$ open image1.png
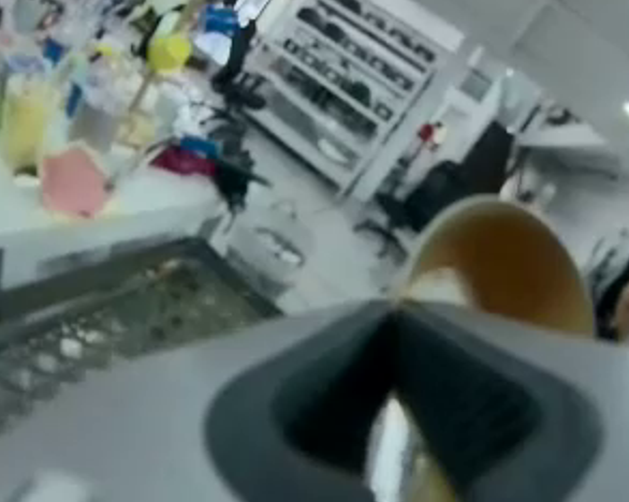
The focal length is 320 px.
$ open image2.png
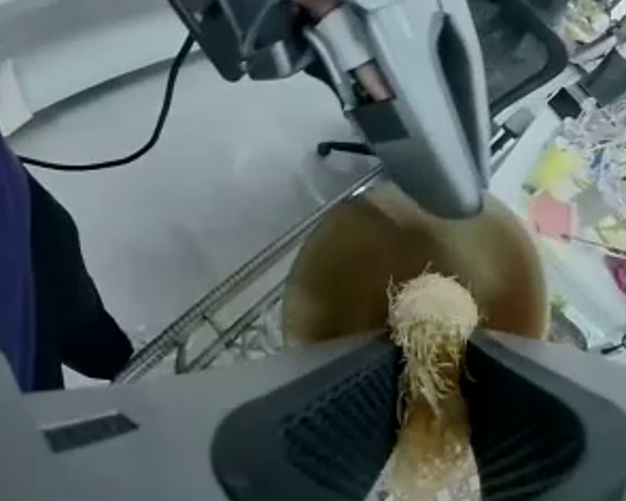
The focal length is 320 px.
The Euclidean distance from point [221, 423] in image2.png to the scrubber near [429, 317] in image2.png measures 0.06 metres.
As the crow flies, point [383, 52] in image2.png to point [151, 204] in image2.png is 1.20 metres.
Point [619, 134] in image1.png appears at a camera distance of 2.68 metres.
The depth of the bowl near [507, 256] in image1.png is 0.15 metres.
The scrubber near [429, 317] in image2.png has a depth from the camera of 0.10 metres.
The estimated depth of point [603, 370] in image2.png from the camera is 0.06 metres.
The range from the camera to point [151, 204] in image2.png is 1.14 metres.
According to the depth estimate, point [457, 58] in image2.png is 0.12 metres from the camera.
